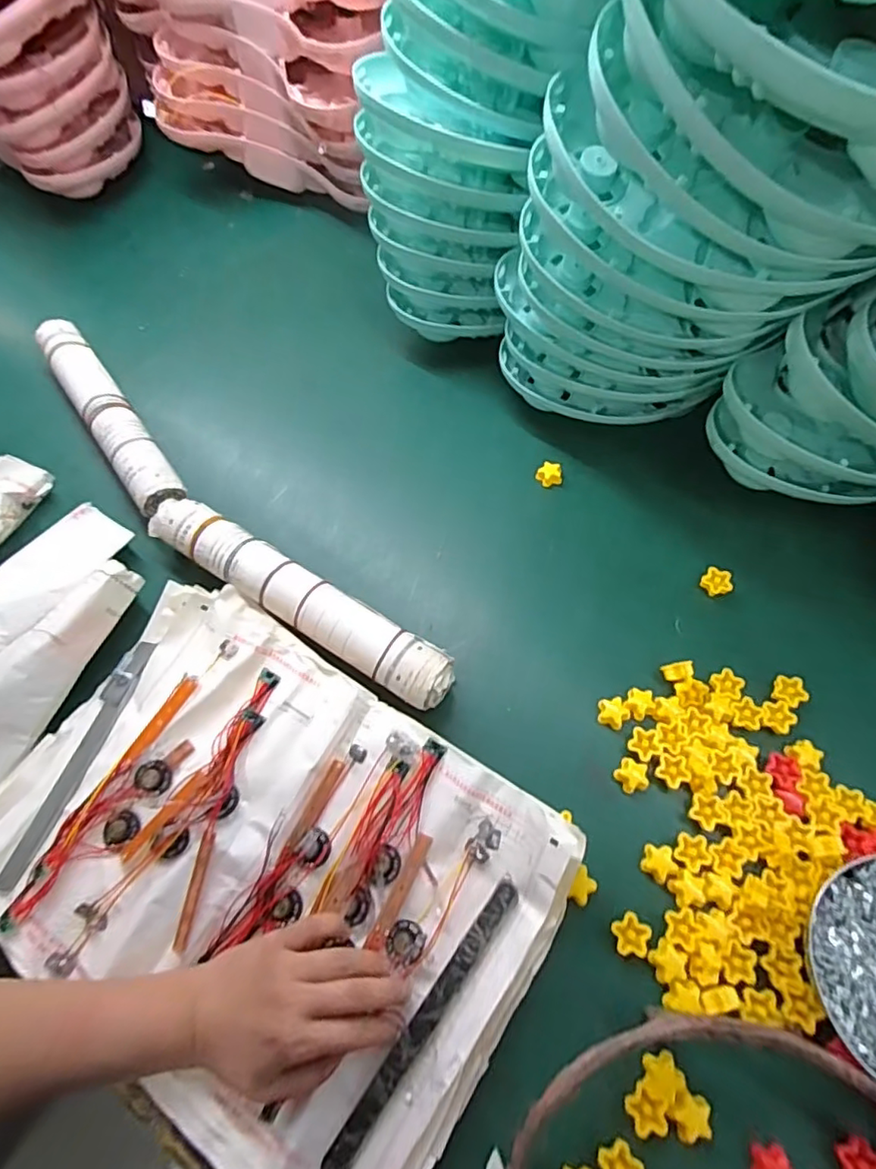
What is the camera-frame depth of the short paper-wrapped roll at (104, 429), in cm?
63.9
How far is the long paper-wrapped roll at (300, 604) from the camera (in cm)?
53.5
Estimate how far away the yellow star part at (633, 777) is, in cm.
47.5
